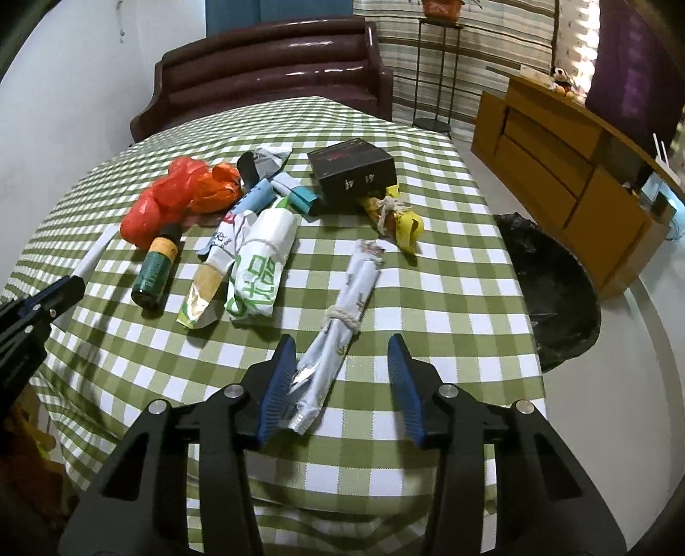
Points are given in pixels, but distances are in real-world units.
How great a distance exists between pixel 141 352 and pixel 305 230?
14.7 cm

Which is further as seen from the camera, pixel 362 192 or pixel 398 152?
pixel 398 152

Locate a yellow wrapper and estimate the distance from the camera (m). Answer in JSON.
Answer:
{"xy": [403, 223], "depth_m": 0.160}

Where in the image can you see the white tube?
[96,252]

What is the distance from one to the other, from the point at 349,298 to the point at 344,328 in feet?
0.056

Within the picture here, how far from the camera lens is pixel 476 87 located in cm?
135.2

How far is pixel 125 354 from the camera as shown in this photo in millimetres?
127

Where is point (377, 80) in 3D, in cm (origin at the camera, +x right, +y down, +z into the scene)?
(22.4, -127.2, 135.4)

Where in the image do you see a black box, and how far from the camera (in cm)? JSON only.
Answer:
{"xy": [353, 171], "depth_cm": 16.9}

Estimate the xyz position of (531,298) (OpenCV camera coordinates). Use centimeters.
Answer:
(29.2, 3.5, 33.1)

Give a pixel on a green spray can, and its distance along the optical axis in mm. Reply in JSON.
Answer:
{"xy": [154, 270], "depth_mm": 149}

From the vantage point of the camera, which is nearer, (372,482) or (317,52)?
(372,482)

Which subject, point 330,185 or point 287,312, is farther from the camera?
point 330,185

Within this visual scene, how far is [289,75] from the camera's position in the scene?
4.985 feet

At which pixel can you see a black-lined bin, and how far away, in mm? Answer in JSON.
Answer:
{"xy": [552, 282], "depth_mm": 305}

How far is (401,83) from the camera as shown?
65.59 inches

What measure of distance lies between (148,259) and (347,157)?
0.167 m

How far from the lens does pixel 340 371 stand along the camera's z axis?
12.3 cm

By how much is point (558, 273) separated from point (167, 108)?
8.344 feet

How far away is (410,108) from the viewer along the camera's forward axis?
170.2 centimetres

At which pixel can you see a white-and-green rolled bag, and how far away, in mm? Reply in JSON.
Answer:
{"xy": [261, 265], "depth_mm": 140}

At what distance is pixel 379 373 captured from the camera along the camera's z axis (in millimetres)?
122

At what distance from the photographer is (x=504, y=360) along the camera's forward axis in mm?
122
